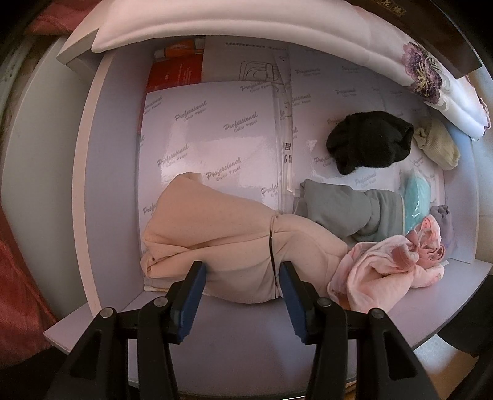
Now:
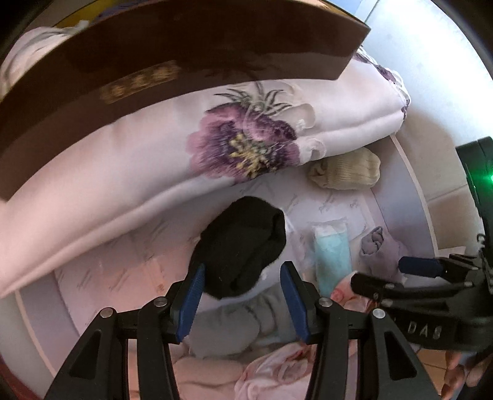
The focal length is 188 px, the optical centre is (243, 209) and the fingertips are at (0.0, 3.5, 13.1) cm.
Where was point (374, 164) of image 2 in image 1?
[456, 153]
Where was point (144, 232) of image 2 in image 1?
[286, 95]
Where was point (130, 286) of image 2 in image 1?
[253, 132]
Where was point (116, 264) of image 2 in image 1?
[247, 107]
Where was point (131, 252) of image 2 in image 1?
[270, 104]
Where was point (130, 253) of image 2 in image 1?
[269, 104]
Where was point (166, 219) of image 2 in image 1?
[312, 96]
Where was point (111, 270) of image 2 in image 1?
[237, 110]
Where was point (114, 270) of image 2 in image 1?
[242, 111]
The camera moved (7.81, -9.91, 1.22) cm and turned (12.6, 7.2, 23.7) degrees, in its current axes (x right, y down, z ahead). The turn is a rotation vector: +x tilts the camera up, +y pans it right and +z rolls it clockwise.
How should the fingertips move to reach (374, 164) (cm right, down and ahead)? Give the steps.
Same point in image 1: (456, 153)
Lens distortion: too large to triangulate
Depth by eye ≈ 15.3 cm
Right of the camera ≈ 13.2 cm
Down from the camera ≈ -4.6 cm
Offset = (right, down, depth) - fingertips = (13.2, -4.6, 15.3) - (0.0, 3.5, 13.1) = (13.2, -8.1, 2.2) cm
Is that point where the fingertips would close? no
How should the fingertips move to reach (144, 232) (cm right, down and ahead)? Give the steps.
Same point in image 1: (286, 95)
Lens distortion: too large to triangulate
Depth by eye ≈ 15.7 cm
Right of the camera ≈ -9.2 cm
Down from the camera ≈ 2.1 cm
Offset = (right, down, depth) - fingertips = (-9.2, 2.1, 15.7) - (0.0, 3.5, 13.1) = (-9.2, -1.4, 2.6) cm
Is that point where the fingertips would close? no
